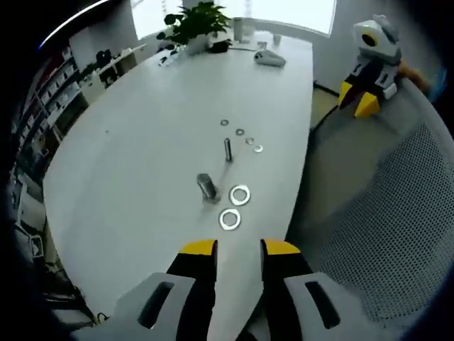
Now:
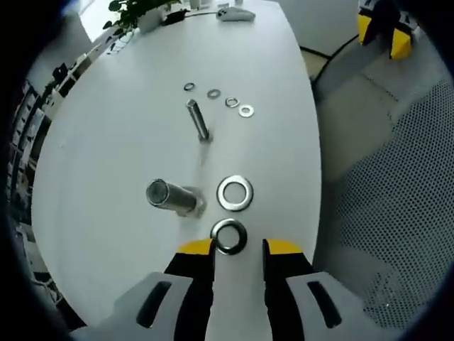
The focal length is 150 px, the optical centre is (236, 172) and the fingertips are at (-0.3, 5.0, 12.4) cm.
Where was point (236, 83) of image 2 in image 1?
[257, 126]
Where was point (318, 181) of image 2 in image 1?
[293, 200]
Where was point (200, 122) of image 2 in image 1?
[229, 150]
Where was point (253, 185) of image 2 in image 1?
[252, 193]
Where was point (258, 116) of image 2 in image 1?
[264, 153]
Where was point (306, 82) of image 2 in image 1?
[306, 132]
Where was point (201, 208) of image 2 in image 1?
[217, 198]
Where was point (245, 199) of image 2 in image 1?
[245, 199]
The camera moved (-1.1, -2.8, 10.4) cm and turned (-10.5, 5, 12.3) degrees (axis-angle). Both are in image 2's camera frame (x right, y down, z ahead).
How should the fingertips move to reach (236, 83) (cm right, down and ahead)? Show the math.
Match in image 1: (257, 126)
Lens distortion: too large to triangulate
Estimated depth ~ 19.9 cm
Right of the camera ~ 0.1 cm
Down from the camera ~ -13.5 cm
Offset = (right, down, depth) - fingertips = (0.1, -13.5, 19.9) - (-0.3, 5.0, 12.4) = (0.4, -18.5, 7.5) cm
If I closed now, would that point be between the fingertips? no
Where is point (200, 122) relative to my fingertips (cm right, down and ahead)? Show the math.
Match in image 1: (229, 150)
Lens distortion: small
Without the rotation = (229, 150) rotated by (10.5, -5, -12.3) degrees = (207, 124)
Shift in x = 207 - 200 = 7 px, too small to triangulate
Estimated depth ~ 13.5 cm
Right of the camera ~ -3.4 cm
Down from the camera ~ -4.8 cm
Offset = (right, down, depth) - fingertips = (-3.4, -4.8, 13.5) - (-0.3, 5.0, 12.4) = (-3.1, -9.8, 1.1) cm
If I closed now, would that point be between the fingertips? no
